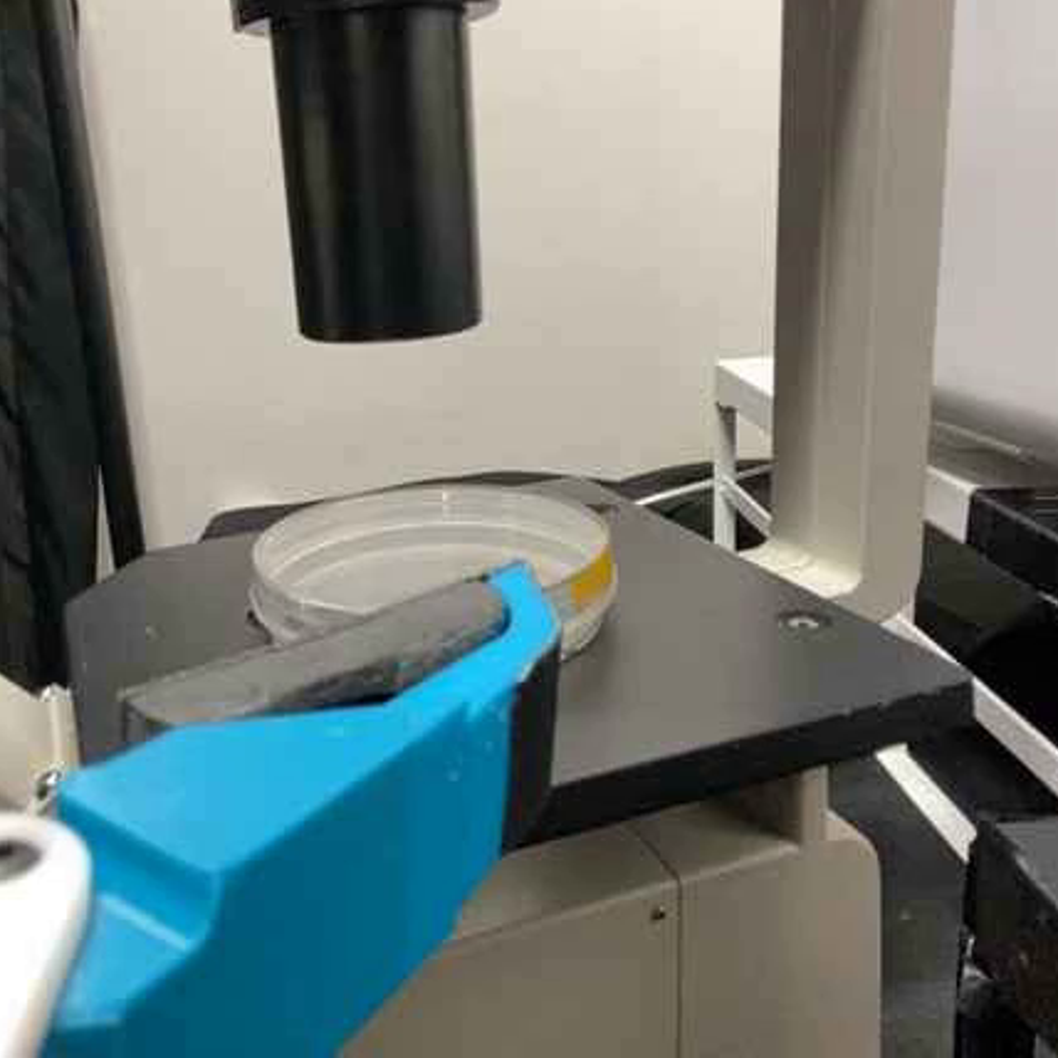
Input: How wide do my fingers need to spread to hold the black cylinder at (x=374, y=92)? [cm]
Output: 4.0
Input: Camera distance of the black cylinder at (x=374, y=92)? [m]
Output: 0.225
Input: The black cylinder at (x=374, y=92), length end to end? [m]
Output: 0.066
